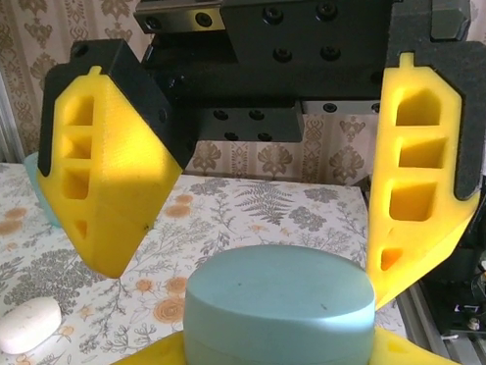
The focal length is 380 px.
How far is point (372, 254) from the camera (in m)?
0.096
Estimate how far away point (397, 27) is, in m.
0.099
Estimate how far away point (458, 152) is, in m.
0.093
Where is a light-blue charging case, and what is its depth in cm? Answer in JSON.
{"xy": [281, 316], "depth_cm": 6.3}
